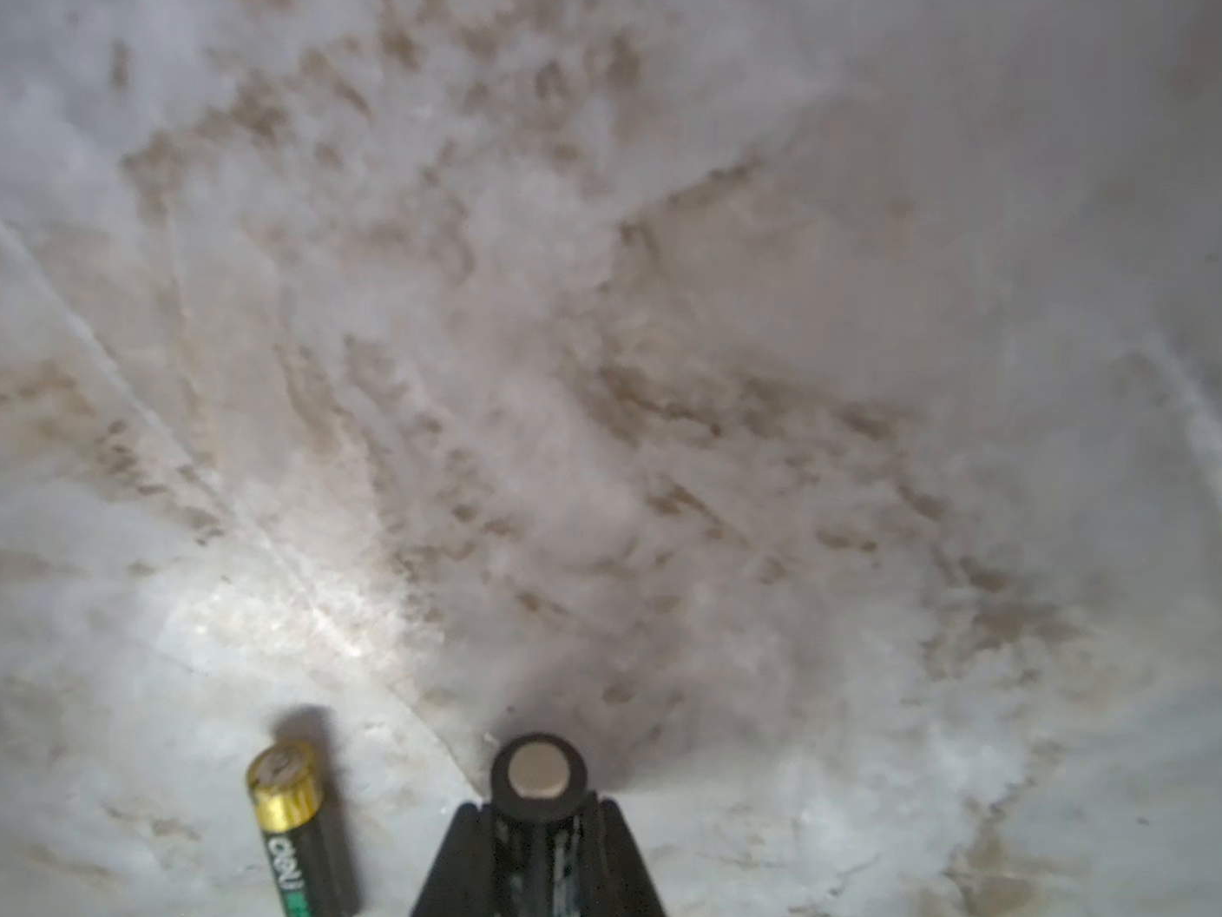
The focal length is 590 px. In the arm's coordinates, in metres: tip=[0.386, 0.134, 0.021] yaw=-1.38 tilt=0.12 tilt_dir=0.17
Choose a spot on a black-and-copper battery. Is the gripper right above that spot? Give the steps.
Black-and-copper battery: pixel (534, 885)
Where the gripper would land: (544, 833)
Gap right in the picture ≈ -0.001 m
Gap up in the picture ≈ 0.003 m
Picture right, in the arm's axes = (cos(yaw), sin(yaw)) = (cos(-1.38), sin(-1.38)) = (0.190, -0.982)
Picture up, in the arm's axes = (-sin(yaw), cos(yaw)) = (0.982, 0.190)
Move = gap right × picture right + gap up × picture up = -0.001 × (0.190, -0.982) + 0.003 × (0.982, 0.190) = (0.003, 0.002) m
New position = tip + move = (0.386, 0.134) + (0.003, 0.002) = (0.389, 0.136) m
Distance to move = √(0.003² + 0.002²) = 0.004 m
Lined up (within 0.02 m)? 0.004 < 0.02, so yes
